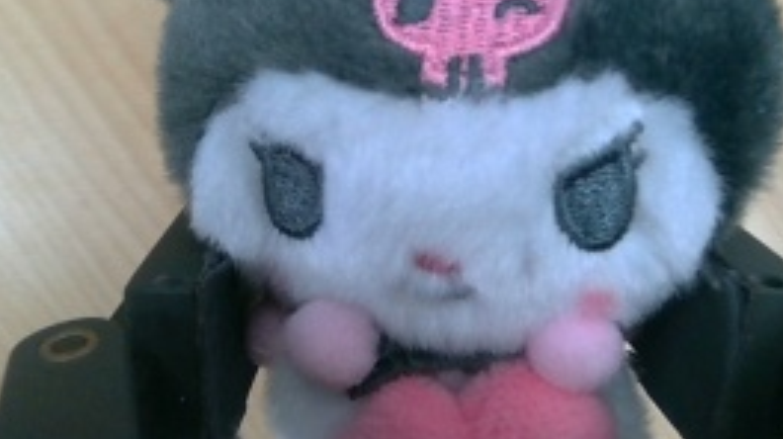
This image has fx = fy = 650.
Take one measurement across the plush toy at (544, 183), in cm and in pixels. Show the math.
Real span ~ 6.6 cm
Edges: (179, 183), (757, 183)
Span in pixels = 757 - 179 = 578 px
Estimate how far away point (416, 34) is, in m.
0.064
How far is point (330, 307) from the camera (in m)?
0.075
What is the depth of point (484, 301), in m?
0.071
